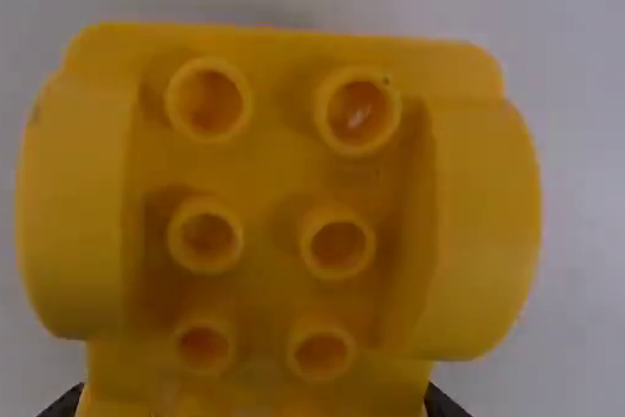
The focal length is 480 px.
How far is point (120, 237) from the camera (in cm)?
5.6
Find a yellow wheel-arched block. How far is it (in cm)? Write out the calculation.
Location: (266, 179)
Edge pixels: (21, 271), (534, 271)
Size in pixels = 534 - 21 = 513 px
Physical size ≈ 6.2 cm
Distance from the camera = focal length × physical size / size in pixels = 480 × 6.2 / 513 = 5.8 cm
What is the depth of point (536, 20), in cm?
8.6
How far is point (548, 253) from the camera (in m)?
0.099
